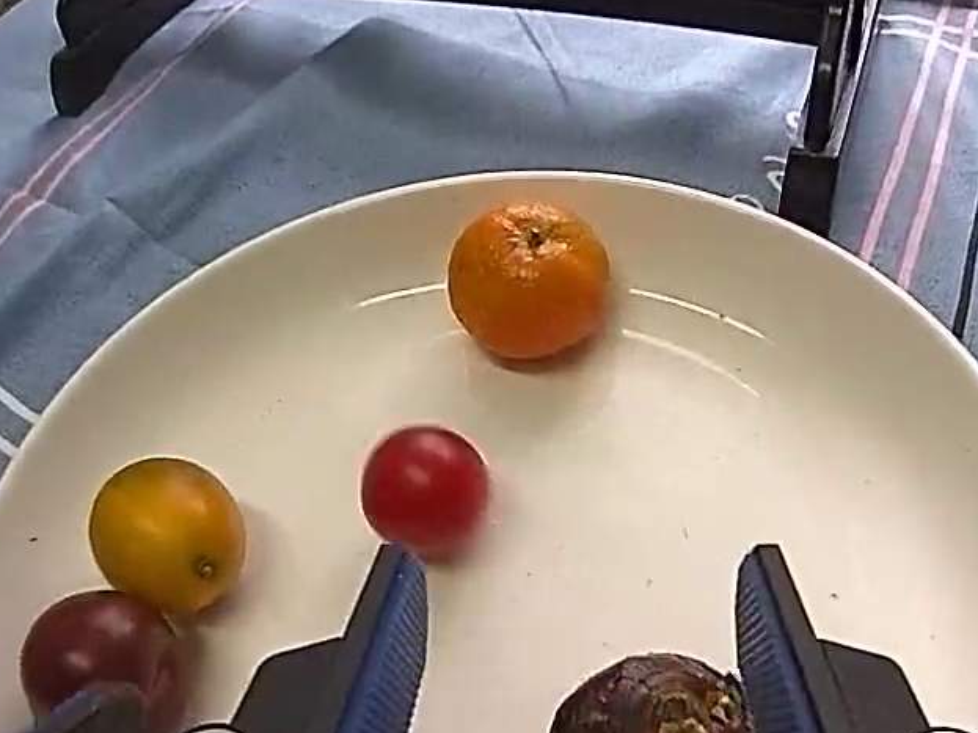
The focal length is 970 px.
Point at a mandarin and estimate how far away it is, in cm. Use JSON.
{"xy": [528, 277], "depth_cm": 24.8}
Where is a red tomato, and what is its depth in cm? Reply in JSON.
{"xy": [426, 488], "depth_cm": 21.5}
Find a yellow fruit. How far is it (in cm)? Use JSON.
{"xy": [167, 532], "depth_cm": 19.8}
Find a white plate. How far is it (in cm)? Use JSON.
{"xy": [956, 454], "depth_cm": 21.2}
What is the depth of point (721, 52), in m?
0.379
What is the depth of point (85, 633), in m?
0.176
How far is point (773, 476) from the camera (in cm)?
23.4
